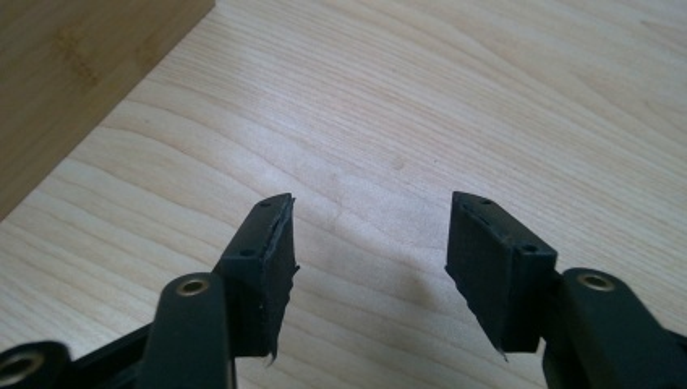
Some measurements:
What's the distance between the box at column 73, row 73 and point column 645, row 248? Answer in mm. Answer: 215
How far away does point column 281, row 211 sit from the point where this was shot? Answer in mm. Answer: 89
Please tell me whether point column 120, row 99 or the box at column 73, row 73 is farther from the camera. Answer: point column 120, row 99
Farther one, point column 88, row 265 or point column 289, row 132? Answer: point column 289, row 132
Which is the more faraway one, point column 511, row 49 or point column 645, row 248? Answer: point column 511, row 49
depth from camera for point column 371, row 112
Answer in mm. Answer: 147
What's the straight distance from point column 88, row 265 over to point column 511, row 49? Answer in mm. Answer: 196
